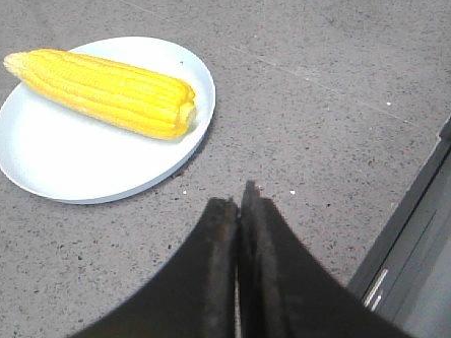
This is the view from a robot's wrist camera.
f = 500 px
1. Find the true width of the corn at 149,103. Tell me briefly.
Approximately 49 mm.
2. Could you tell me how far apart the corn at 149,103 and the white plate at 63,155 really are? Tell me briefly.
About 90 mm.
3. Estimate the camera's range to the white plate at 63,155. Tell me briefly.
It's roughly 407 mm from the lens.
